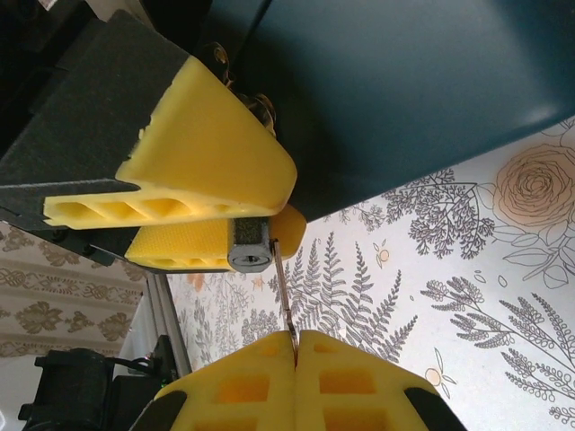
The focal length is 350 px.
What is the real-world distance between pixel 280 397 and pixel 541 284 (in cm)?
13.7

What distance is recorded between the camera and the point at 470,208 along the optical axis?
18.1 centimetres

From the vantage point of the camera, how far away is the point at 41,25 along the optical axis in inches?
3.95

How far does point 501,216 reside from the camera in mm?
167

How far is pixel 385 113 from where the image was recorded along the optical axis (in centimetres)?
7.7

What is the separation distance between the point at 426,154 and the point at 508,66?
0.024m

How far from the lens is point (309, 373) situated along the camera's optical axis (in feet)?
0.225

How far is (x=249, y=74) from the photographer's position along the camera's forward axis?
102mm

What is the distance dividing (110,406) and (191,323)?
0.121 metres

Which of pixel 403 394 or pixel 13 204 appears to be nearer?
pixel 403 394

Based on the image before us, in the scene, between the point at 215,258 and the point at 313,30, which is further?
the point at 215,258

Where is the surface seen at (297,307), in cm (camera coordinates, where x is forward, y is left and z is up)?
(27.7, -0.6, -7.3)

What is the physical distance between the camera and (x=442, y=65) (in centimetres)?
6.3

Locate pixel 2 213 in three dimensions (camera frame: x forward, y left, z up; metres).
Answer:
(0.089, 0.074, 0.001)

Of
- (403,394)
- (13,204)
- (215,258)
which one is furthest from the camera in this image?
(215,258)

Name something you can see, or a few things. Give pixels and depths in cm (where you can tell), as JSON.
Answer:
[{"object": "tabletop", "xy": [431, 270], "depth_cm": 19.0}, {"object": "key", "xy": [283, 301]}]

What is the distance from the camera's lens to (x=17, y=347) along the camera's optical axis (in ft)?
2.088

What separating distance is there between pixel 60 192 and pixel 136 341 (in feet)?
2.150
